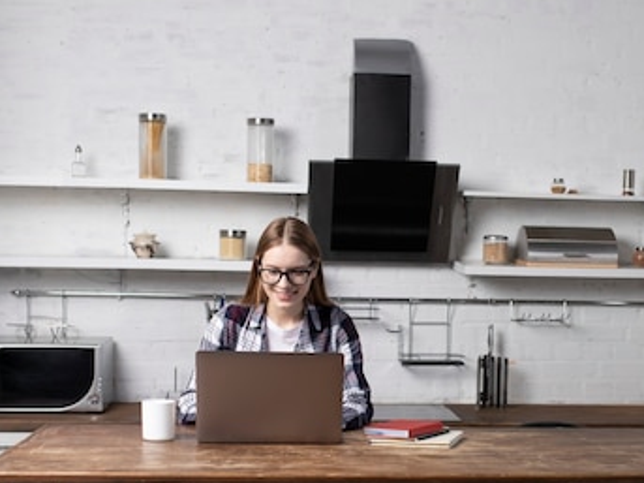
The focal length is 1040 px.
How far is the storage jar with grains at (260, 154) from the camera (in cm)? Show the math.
Endpoints: (260, 117), (260, 183)
Real size ≈ 28.1 cm
Size in the image = 183 − 117 = 66 px
Distance from the camera = focal length × real size / size in the image = 1040 × 28.1 / 66 = 442.8 cm
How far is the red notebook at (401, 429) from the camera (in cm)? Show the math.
Endpoints: (364, 429), (448, 429)
Real size ≈ 24.0 cm
Size in the image = 448 − 364 = 84 px
Distance from the camera = focal length × real size / size in the image = 1040 × 24.0 / 84 = 297.1 cm
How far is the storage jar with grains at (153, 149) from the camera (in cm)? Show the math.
Endpoints: (153, 112), (153, 179)
Real size ≈ 28.4 cm
Size in the image = 179 − 112 = 67 px
Distance from the camera = focal length × real size / size in the image = 1040 × 28.4 / 67 = 440.8 cm
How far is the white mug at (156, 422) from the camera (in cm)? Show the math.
Endpoints: (159, 398), (159, 441)
Real size ≈ 12.0 cm
Size in the image = 441 − 398 = 43 px
Distance from the camera = focal length × real size / size in the image = 1040 × 12.0 / 43 = 290.2 cm
